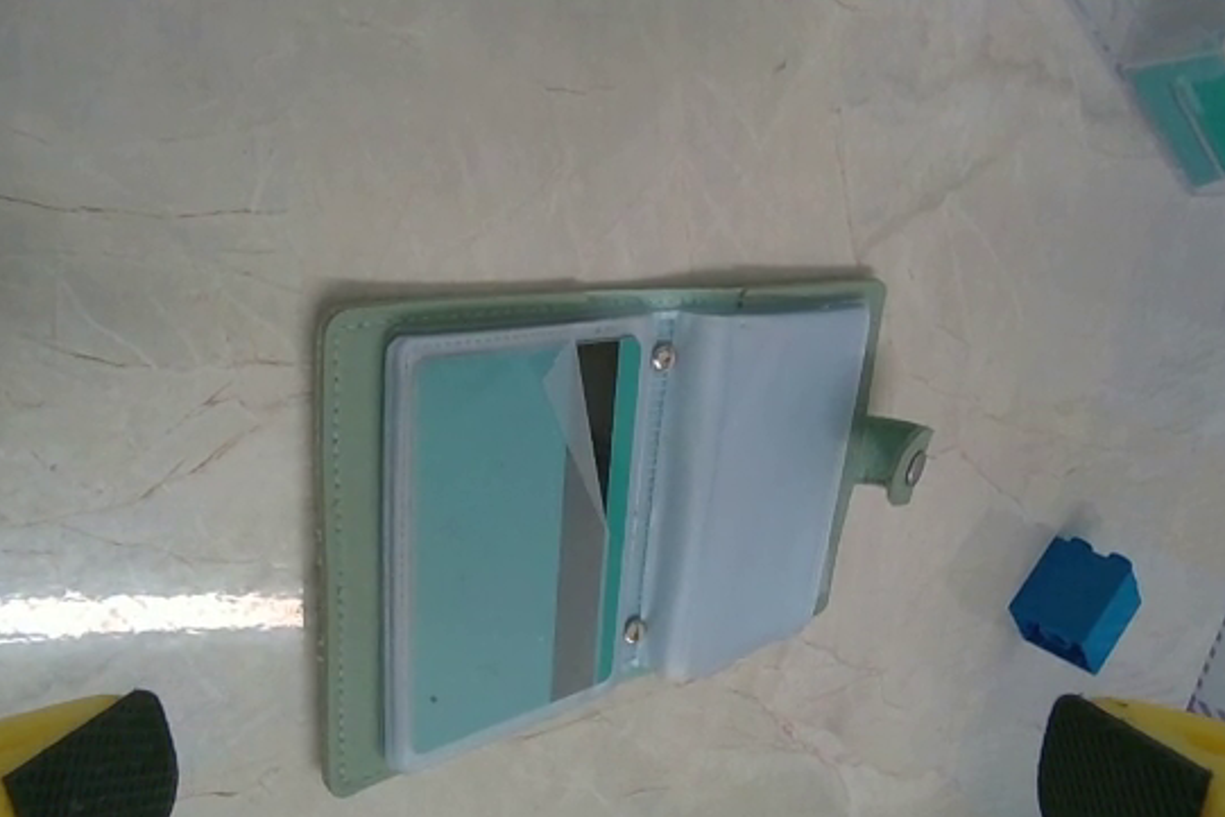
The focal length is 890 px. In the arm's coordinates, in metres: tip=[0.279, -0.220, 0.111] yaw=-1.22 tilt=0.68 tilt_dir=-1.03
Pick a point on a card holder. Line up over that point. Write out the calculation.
Card holder: pixel (583, 489)
Where the gripper would land: (282, 469)
Gap right in the image ≈ 0.060 m
Gap up in the image ≈ -0.017 m
Image right, in the arm's axes = (cos(yaw), sin(yaw)) = (cos(-1.22), sin(-1.22)) = (0.344, -0.939)
Image up, in the arm's axes = (-sin(yaw), cos(yaw)) = (0.939, 0.344)
Move = gap right × image right + gap up × image up = 0.060 × (0.344, -0.939) + (-0.017) × (0.939, 0.344) = (0.005, -0.062) m
Target = tip + move = (0.279, -0.220) + (0.005, -0.062) = (0.284, -0.282) m
Distance to move = √(0.005² + (-0.062)²) = 0.062 m
Lined up to begin with (within 0.02 m)? 0.062 ≥ 0.02, so no
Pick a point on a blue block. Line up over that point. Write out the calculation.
Blue block: pixel (1076, 603)
Where the gripper would land: (282, 469)
Gap right in the image ≈ 0.294 m
Gap up in the image ≈ -0.128 m
Image right, in the arm's axes = (cos(yaw), sin(yaw)) = (cos(-1.22), sin(-1.22)) = (0.344, -0.939)
Image up, in the arm's axes = (-sin(yaw), cos(yaw)) = (0.939, 0.344)
Move = gap right × image right + gap up × image up = 0.294 × (0.344, -0.939) + (-0.128) × (0.939, 0.344) = (-0.019, -0.320) m
Target = tip + move = (0.279, -0.220) + (-0.019, -0.320) = (0.260, -0.540) m
Distance to move = √((-0.019)² + (-0.320)²) = 0.321 m
Lined up to begin with (within 0.02 m)? 0.321 ≥ 0.02, so no
